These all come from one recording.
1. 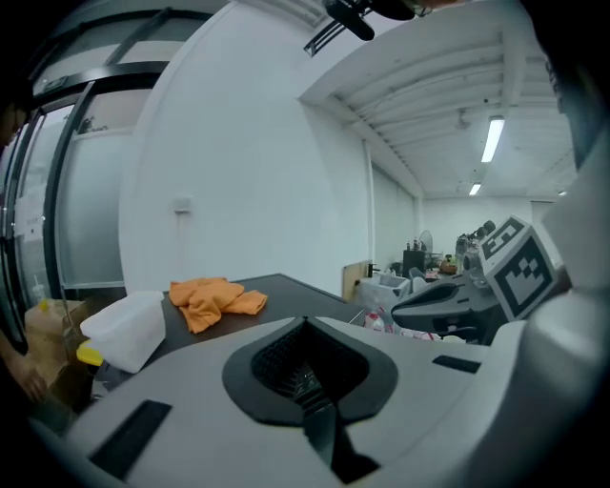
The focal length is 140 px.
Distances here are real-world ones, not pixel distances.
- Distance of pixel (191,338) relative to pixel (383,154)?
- ~297.9 cm
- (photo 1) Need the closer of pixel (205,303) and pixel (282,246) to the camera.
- pixel (205,303)
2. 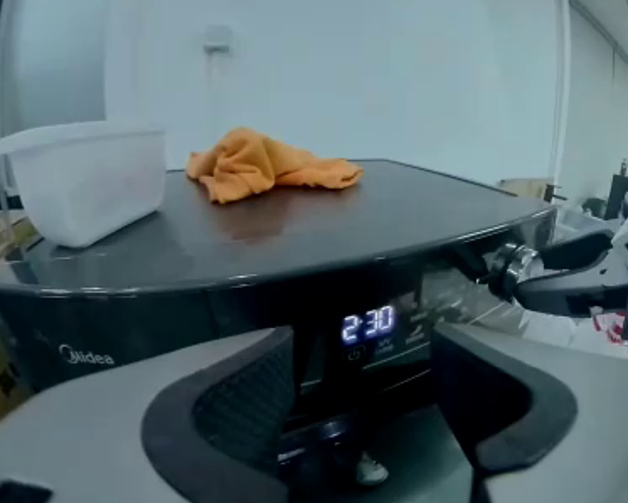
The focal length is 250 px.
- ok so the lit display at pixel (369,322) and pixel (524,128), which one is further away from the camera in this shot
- pixel (524,128)
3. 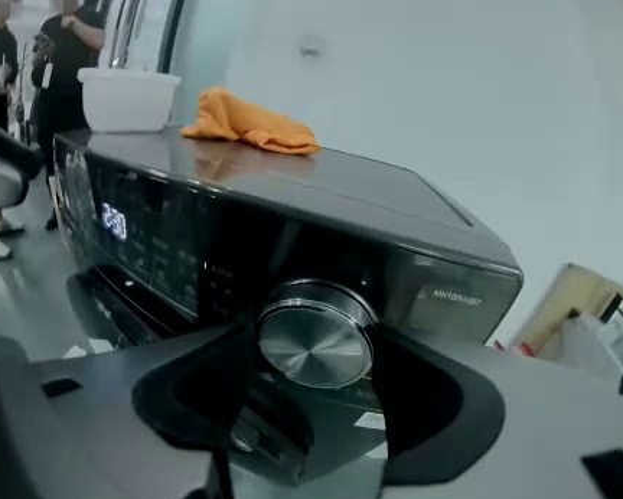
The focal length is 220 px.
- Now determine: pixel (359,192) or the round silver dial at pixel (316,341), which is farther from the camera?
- pixel (359,192)
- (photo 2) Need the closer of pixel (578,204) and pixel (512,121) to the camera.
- pixel (512,121)
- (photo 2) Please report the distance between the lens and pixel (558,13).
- ~68.5 cm
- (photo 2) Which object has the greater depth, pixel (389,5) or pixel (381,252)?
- pixel (389,5)
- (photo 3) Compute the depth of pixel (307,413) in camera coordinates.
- ~17.4 cm
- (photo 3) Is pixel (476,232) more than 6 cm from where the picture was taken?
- yep
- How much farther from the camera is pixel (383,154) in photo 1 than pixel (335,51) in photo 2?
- 133.5 cm
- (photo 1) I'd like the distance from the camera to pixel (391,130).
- ~158.9 cm
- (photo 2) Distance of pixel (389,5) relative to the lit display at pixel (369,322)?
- ~107.4 cm
